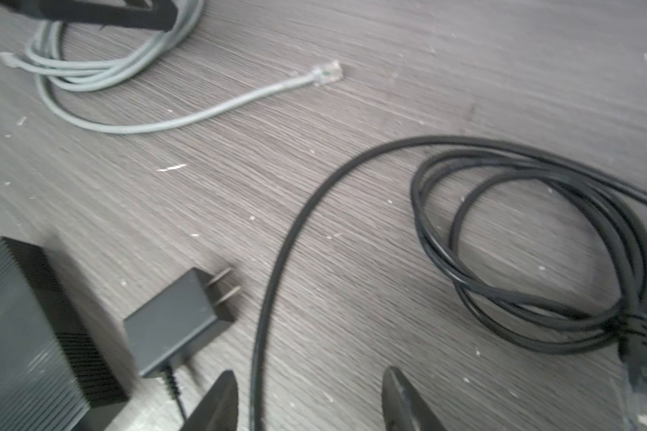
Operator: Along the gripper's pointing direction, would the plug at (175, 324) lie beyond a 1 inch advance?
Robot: Yes
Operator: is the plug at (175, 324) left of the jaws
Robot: Yes
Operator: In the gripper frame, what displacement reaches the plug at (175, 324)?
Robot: 2.9 inches to the left; 1.6 inches down; 2.4 inches forward
